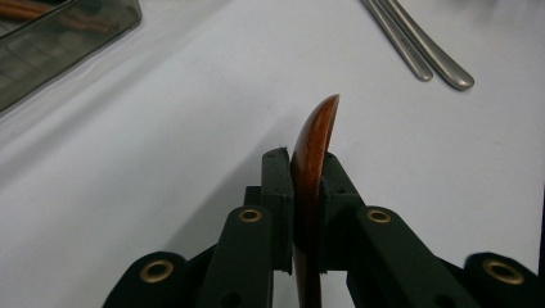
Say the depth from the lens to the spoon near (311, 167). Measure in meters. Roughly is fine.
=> Roughly 0.09m from the viewpoint.
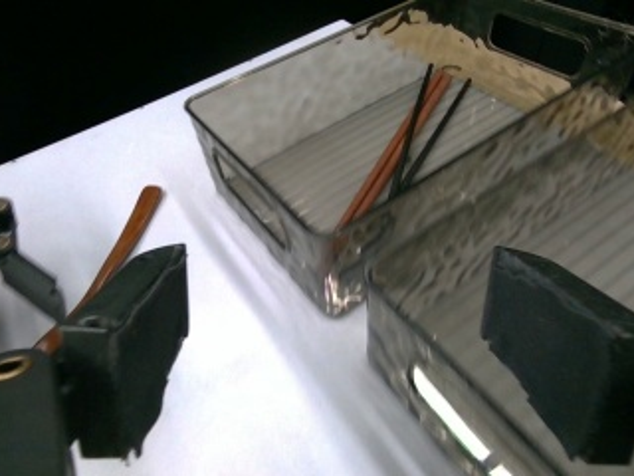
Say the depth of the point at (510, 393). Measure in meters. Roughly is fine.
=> Roughly 0.22m from the viewpoint.
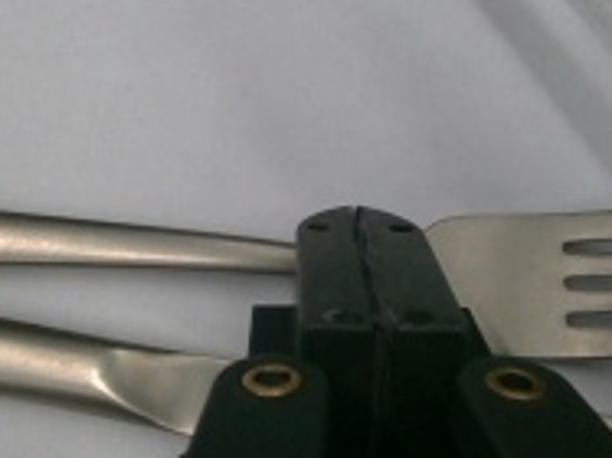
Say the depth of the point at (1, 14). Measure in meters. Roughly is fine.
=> Roughly 0.13m from the viewpoint.
